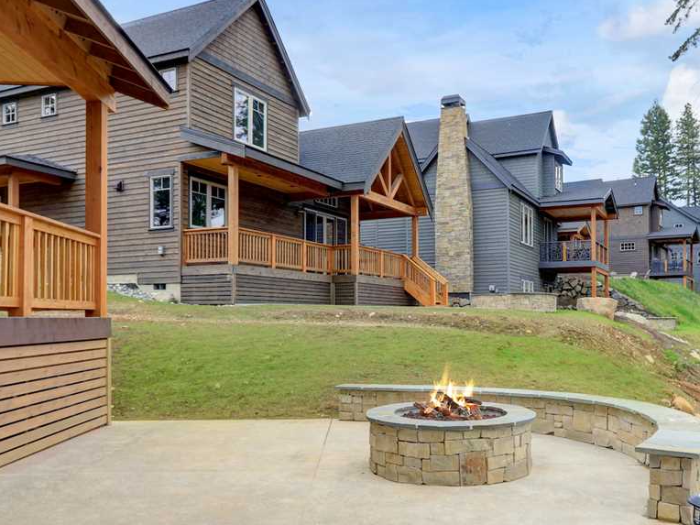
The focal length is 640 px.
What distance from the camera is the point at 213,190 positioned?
59.3ft

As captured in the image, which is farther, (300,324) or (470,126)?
(470,126)

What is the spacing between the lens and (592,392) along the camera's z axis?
9.98m

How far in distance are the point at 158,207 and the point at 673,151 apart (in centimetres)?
5840

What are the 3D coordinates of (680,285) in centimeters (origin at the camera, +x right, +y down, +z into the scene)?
(1971, 140, 3798)

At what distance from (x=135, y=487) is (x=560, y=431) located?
16.7ft

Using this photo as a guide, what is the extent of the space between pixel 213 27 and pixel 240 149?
4.66 meters

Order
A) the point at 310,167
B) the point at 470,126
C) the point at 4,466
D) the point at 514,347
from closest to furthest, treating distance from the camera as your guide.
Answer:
1. the point at 4,466
2. the point at 514,347
3. the point at 310,167
4. the point at 470,126

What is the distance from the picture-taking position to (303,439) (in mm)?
7401

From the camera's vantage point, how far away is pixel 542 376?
35.7 feet

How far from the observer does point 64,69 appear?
741 centimetres

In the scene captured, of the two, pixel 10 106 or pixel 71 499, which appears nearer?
pixel 71 499

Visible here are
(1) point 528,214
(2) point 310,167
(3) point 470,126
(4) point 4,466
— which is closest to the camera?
(4) point 4,466

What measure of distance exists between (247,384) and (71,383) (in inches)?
125

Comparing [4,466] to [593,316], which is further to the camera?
[593,316]

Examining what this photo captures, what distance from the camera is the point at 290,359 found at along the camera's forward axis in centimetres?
1121

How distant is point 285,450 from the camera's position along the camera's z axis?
6.76 m

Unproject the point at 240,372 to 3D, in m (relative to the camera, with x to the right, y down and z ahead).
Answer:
(-1.84, 1.85, 10.58)

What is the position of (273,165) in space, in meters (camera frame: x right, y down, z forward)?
(-1.95, -2.45, 16.31)

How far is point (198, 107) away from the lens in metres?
17.6

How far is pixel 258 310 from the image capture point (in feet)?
50.2

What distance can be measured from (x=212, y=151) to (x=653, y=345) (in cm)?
1257

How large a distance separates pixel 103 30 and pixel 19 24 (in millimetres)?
834
